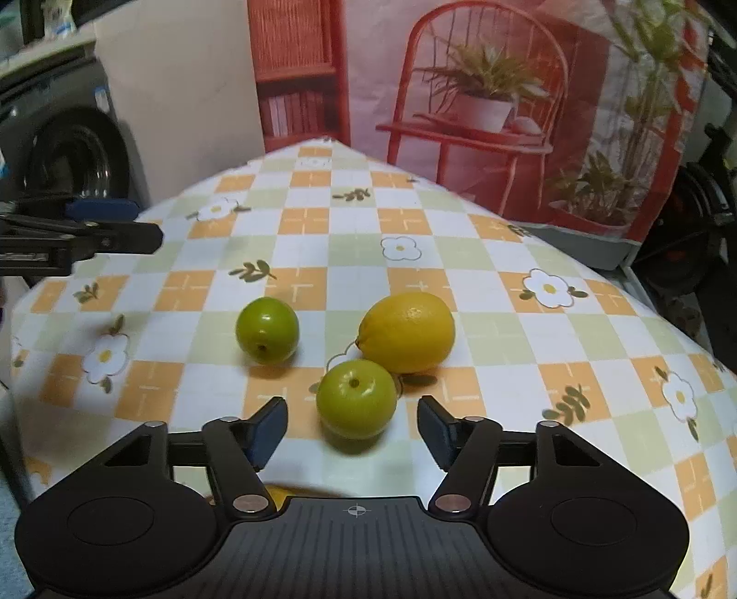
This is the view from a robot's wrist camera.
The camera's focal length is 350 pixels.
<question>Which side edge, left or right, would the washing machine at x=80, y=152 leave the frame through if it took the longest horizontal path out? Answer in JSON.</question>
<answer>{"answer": "right"}</answer>
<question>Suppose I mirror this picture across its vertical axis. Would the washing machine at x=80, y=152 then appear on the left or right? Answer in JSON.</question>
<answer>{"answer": "right"}</answer>
